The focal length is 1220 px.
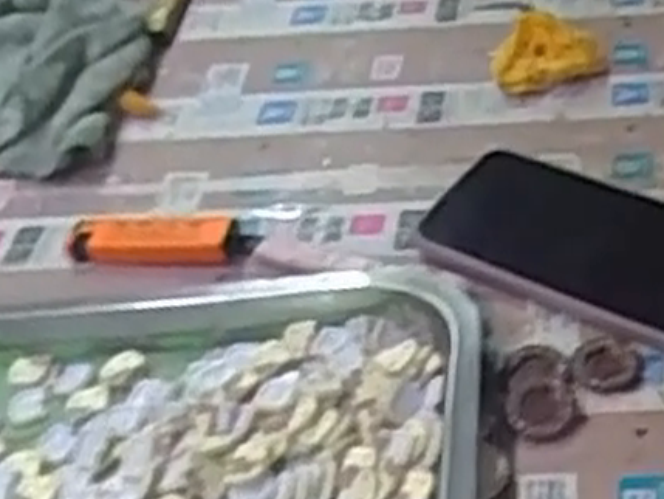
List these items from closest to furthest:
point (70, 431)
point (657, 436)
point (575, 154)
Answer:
point (657, 436)
point (70, 431)
point (575, 154)

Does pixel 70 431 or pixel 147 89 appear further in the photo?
pixel 147 89

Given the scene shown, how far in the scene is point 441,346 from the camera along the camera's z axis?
0.504m

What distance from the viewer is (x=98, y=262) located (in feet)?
1.994

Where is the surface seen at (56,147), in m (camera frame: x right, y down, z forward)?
(-0.142, -0.054, 0.676)

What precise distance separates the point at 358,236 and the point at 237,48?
0.648 feet

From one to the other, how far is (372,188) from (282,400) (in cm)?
15.1

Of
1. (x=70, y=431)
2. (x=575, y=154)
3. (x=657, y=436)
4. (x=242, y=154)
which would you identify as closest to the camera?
(x=657, y=436)

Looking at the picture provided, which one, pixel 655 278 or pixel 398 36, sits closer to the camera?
pixel 655 278

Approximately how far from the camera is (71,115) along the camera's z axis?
693 millimetres

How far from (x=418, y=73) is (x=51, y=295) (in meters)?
0.224

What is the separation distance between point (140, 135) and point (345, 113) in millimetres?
114

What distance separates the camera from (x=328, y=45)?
2.380 feet

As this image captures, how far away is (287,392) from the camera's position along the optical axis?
1.664 ft

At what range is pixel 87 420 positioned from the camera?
1.739 feet

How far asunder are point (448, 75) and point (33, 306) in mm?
244

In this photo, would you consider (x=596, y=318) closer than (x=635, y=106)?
Yes

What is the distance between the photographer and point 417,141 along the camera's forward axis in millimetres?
636

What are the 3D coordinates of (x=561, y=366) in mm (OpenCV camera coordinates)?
(93, 48, 493)

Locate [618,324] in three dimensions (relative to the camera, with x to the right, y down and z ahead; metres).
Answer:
(0.119, 0.032, 0.502)

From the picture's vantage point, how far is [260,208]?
616 mm

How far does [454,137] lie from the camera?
626mm

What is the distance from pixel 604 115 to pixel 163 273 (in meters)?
0.232
